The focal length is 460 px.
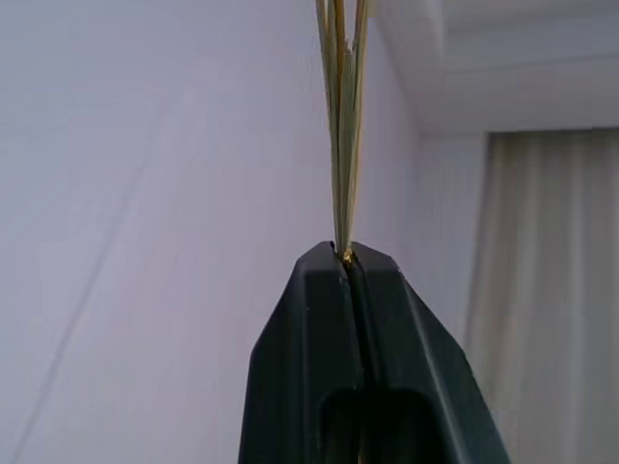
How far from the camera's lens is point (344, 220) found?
0.308 ft

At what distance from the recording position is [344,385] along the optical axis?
59 millimetres

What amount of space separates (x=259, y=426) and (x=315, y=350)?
0.040 feet

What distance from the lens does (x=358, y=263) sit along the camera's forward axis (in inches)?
3.23

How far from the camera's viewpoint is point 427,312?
0.073 m

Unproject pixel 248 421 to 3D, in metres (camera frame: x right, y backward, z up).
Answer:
(-0.008, -0.059, -0.024)

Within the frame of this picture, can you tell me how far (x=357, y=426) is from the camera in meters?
0.062

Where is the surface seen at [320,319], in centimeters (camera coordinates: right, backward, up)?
(0.1, -6.7, -1.3)

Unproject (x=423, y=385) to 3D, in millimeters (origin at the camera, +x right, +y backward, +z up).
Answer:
(15, -60, -20)

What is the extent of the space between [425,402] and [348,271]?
0.029 meters

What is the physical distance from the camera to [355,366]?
0.061 m

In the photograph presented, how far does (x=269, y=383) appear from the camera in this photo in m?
0.061

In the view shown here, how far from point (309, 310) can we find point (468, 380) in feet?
0.080

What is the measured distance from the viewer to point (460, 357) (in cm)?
6.9

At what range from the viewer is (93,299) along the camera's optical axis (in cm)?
49.8

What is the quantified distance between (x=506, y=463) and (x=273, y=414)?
2.9cm
